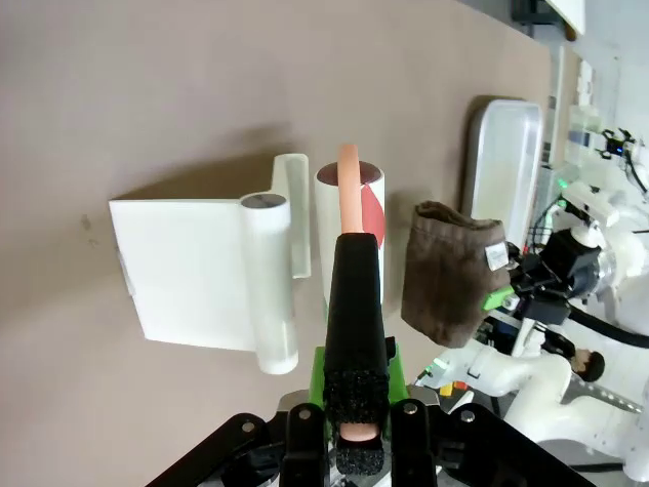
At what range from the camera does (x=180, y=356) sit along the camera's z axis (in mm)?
267

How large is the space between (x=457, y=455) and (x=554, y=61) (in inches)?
71.50

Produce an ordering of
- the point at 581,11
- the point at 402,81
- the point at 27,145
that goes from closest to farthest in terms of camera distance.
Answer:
the point at 27,145, the point at 402,81, the point at 581,11

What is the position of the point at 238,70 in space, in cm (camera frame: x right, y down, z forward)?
(-5.7, -11.6, 22.6)

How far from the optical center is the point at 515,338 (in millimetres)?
1920

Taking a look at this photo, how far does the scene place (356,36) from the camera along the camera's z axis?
0.930 feet

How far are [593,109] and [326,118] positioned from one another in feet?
6.977

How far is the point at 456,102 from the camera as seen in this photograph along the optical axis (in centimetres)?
42.3

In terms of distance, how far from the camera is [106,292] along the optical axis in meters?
0.210

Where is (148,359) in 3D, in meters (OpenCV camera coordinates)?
(-0.131, 0.086, 0.247)

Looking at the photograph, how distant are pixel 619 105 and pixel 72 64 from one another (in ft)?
11.713

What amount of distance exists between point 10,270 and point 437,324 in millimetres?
402

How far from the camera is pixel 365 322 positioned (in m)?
0.117

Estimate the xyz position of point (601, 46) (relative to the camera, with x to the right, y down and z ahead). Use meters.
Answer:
(2.368, -1.697, 2.223)

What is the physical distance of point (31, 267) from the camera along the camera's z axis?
0.557 ft

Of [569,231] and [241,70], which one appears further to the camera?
[569,231]

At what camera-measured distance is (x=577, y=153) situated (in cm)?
158.0

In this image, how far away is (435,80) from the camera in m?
0.379

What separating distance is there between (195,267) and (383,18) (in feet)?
0.887

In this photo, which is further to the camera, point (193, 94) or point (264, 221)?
point (193, 94)

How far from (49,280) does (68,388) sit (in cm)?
8.4

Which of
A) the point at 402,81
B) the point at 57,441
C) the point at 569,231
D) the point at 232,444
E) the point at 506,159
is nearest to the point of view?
the point at 232,444

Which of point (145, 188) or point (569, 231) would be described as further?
point (569, 231)
